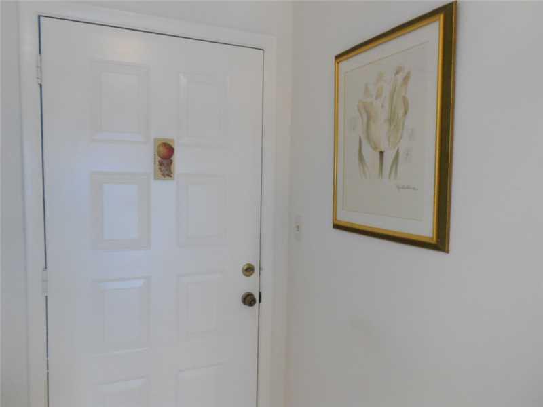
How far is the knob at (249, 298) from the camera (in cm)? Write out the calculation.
Opposite edges: (240, 299), (256, 299)
Physical size ≈ 7.6 cm
Apparent size = 256 − 240 = 16 px
Focal length ≈ 410 px
Distance from the camera = focal length × physical size / apparent size = 410 × 7.6 / 16 = 194.8 cm
